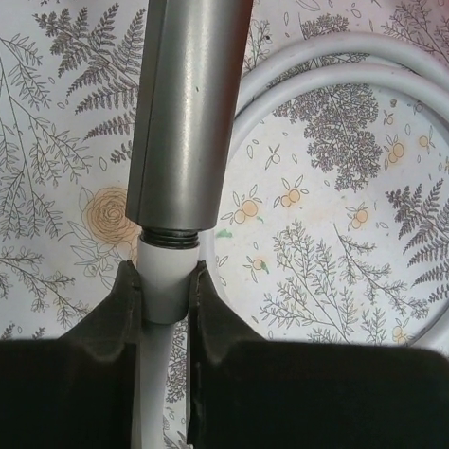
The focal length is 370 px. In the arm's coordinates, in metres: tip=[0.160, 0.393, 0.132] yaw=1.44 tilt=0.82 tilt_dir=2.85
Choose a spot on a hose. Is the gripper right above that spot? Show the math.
Hose: at (429, 83)
Going straight down, the gripper lands at: (168, 273)
Error right in the image ≈ 0.214 m
Error up in the image ≈ 0.118 m
Image right, in the arm's axes = (cos(yaw), sin(yaw)) = (cos(1.44), sin(1.44)) = (0.130, 0.991)
Image up, in the arm's axes = (-sin(yaw), cos(yaw)) = (-0.991, 0.130)
Move = error right × image right + error up × image up = 0.214 × (0.130, 0.991) + 0.118 × (-0.991, 0.130) = (-0.089, 0.227) m
Target = tip + move = (0.160, 0.393) + (-0.089, 0.227) = (0.071, 0.620) m
Distance to move = √((-0.089)² + 0.227²) = 0.244 m
Lined up (within 0.02 m)? 0.244 ≥ 0.02, so no
